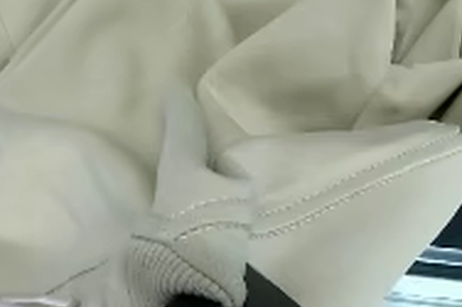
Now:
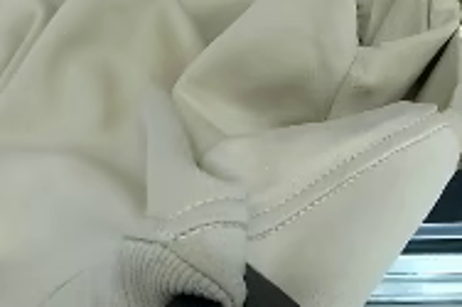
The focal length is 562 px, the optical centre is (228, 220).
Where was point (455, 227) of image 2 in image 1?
[457, 252]
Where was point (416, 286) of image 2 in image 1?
[408, 304]
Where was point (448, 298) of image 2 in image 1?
out of view
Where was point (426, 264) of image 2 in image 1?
[422, 284]
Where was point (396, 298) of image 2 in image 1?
out of view
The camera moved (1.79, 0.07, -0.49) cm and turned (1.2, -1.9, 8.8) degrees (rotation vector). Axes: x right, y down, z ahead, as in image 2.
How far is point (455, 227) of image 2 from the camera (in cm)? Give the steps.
Same point in image 1: (457, 252)
Lens distortion: small
Without the rotation = (457, 252) rotated by (-1.2, 1.9, -8.8) degrees = (482, 227)
Parallax in x = 482 - 455 = 27 px
Pixels from centre = 482 - 228 = 254 px
Depth = (focal length × move right - pixels from centre × move ahead) / parallax = (562 × 1.79 - 254 × (-0.49)) / 27 = (1005.98 - (-124.46)) / 27 = 1130.44 / 27 = 41.9 cm
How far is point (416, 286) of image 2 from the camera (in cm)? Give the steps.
Same point in image 1: (408, 304)
Lens distortion: small
Without the rotation = (408, 304) rotated by (-1.2, 1.9, -8.8) degrees = (441, 287)
Parallax in x = 441 - 416 = 25 px
Pixels from centre = 441 - 228 = 213 px
Depth = (focal length × move right - pixels from centre × move ahead) / parallax = (562 × 1.79 - 213 × (-0.49)) / 25 = (1005.98 - (-104.37)) / 25 = 1110.35 / 25 = 44.4 cm
